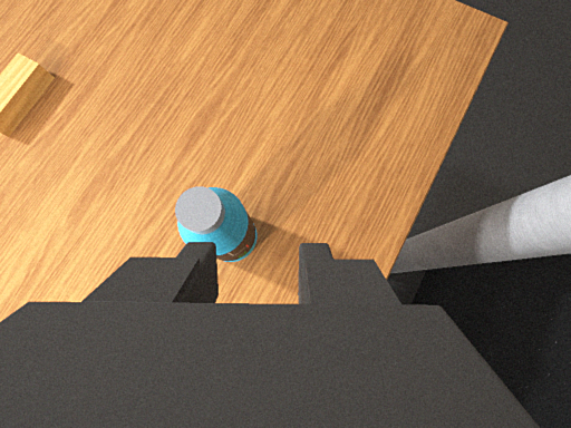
<question>Where along the depth axis is the block located at [20, 90], counting from the camera?</question>
<answer>Estimated at 0.345 meters.</answer>
<question>depth from camera for the spot at [521, 315]</question>
<answer>The depth is 0.643 meters.</answer>
<question>So how far away from us is the spot at [542, 174] in this picture?</question>
<answer>About 1.317 meters from the camera.</answer>
<question>Which is farther from the spot the photo was taken from, the bottle located at [216, 222] or the spot at [524, 41]?</question>
<answer>The spot at [524, 41] is the more distant one.</answer>
<question>how far away is the spot at [202, 67] from the camera in this shot</question>
<answer>Close to 0.373 meters.</answer>
<question>How far apart are the bottle located at [216, 222] and the block located at [20, 90] in real space, point to point?</question>
<answer>Close to 0.307 meters.</answer>
<question>Measure the straight-line distance from the spot at [242, 90] to the spot at [542, 174].</question>
<answer>Looks like 1.454 meters.</answer>
